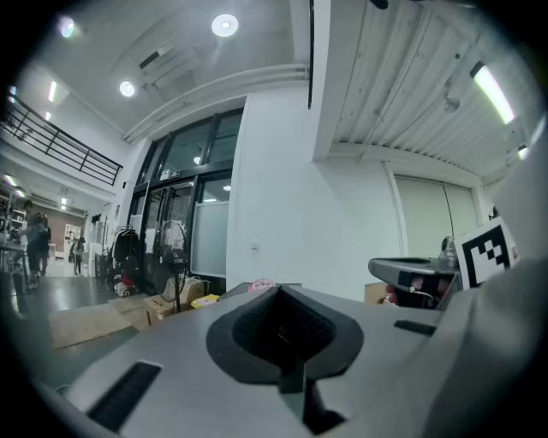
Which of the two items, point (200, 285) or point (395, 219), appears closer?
point (395, 219)

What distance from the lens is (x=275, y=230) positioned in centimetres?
153.6

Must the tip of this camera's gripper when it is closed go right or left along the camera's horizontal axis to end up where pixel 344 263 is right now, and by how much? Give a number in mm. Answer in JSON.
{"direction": "right", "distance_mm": 785}

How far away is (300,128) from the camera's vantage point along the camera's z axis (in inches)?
69.58

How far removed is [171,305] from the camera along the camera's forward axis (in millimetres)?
1087

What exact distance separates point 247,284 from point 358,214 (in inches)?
58.59

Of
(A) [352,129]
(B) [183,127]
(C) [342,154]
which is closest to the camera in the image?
(A) [352,129]

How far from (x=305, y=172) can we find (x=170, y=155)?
3.65 meters

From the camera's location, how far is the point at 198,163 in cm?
239.0

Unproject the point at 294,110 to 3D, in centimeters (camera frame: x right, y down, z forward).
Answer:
(32.5, -195.9, 187.4)

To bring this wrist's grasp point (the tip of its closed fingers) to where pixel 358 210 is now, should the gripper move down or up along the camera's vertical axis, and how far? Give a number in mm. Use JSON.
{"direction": "up", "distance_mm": 174}

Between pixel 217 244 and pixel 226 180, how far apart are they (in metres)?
1.16

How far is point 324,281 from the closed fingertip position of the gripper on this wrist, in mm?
1494

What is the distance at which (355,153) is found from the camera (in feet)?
4.78

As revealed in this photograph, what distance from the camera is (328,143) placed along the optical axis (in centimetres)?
129.7

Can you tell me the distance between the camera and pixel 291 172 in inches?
64.70

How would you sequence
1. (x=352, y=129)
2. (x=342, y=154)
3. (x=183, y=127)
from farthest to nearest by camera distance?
(x=183, y=127), (x=342, y=154), (x=352, y=129)

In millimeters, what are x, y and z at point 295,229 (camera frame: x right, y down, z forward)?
(236, 107, 1503)

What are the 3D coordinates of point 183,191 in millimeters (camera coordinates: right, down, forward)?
(-1907, -612, 2309)

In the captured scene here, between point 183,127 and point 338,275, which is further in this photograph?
point 183,127

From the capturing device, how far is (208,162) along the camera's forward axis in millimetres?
2418

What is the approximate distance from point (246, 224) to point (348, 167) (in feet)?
5.13

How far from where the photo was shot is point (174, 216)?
2.21 m

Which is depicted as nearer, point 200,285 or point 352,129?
point 352,129

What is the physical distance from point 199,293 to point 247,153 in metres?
2.18

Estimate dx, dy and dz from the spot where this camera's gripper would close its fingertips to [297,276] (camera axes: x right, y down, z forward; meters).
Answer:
(0.241, 0.593, 1.293)

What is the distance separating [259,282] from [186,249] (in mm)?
1698
